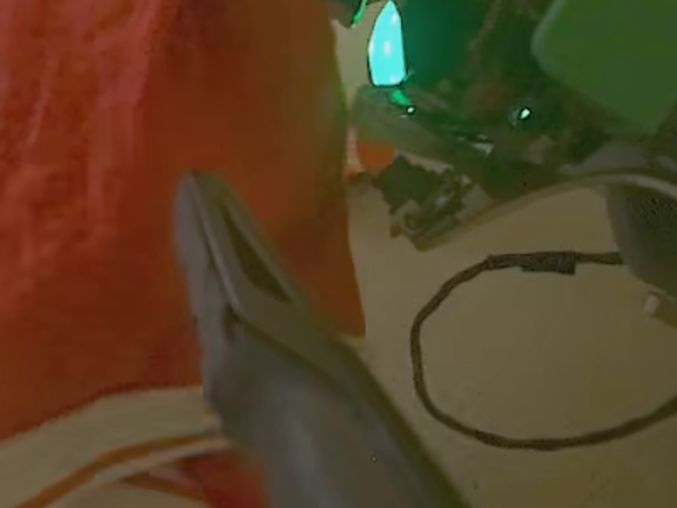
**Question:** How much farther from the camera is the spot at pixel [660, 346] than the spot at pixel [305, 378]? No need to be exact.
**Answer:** Approx. 498 millimetres

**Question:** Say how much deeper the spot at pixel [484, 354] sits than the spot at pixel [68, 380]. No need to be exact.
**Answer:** Approx. 352 millimetres

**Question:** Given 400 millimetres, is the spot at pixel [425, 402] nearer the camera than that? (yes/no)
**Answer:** No

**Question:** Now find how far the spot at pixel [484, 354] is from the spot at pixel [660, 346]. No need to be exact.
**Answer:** Approx. 124 millimetres

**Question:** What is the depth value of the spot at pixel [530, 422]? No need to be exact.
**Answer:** Approx. 490 millimetres

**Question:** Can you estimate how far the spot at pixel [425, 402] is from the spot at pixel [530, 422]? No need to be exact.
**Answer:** Approx. 49 millimetres

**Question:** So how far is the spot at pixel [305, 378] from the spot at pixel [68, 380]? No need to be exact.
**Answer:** Approx. 91 millimetres

